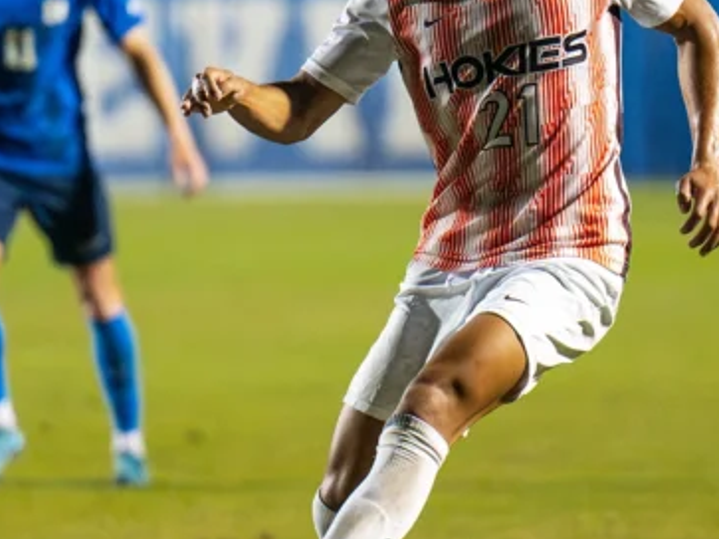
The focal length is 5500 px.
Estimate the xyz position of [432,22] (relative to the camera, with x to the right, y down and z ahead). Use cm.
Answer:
(17, -56, 1253)

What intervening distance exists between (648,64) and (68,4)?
37.4 meters

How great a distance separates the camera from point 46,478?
818 inches

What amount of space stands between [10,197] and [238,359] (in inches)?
352

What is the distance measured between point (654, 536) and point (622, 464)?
3423mm

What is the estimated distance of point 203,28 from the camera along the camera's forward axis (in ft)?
188

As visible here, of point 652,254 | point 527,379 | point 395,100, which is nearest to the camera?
point 527,379

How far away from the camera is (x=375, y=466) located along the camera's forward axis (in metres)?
11.4

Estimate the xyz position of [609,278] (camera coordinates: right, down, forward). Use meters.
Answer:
(0.56, 0.02, 12.38)

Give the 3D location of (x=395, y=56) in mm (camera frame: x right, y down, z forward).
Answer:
(84, -500, 12926)

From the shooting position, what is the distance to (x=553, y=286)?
476 inches

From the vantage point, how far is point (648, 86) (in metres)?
57.7

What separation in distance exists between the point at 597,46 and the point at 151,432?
1126cm

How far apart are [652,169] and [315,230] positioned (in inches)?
471

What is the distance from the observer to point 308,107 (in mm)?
12922

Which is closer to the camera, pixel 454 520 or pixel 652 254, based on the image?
pixel 454 520

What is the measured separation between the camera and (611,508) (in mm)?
19107

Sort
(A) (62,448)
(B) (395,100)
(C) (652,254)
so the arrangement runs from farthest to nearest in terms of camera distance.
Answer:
(B) (395,100) > (C) (652,254) > (A) (62,448)

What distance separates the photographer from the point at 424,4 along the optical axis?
41.2 ft

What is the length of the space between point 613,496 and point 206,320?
45.5ft

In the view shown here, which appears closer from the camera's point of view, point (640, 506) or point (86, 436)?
point (640, 506)

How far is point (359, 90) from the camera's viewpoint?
13.1 metres

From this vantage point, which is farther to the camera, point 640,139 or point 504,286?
point 640,139
